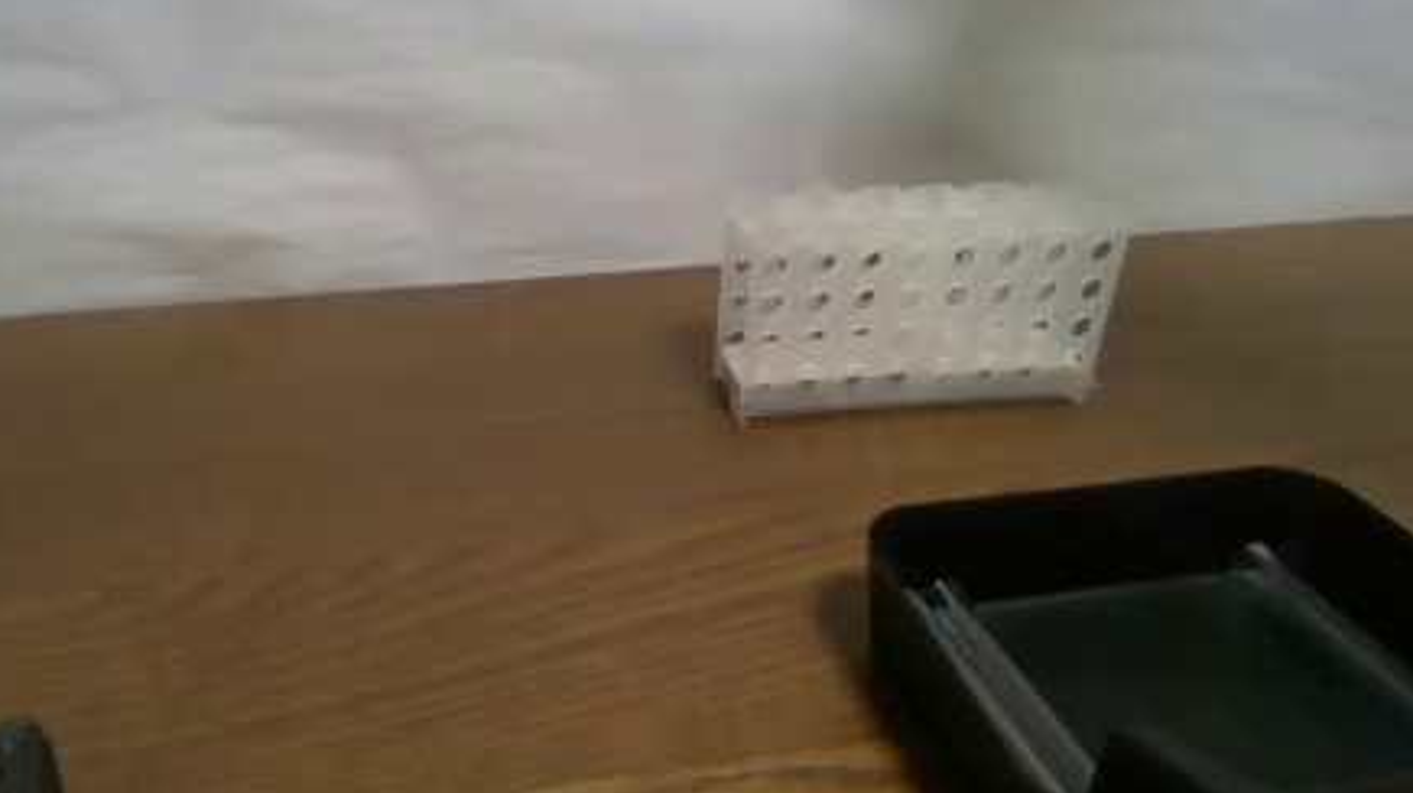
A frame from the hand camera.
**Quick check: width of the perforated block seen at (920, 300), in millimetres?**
Roughly 104 mm.

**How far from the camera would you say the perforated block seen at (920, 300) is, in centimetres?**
Roughly 48 cm.

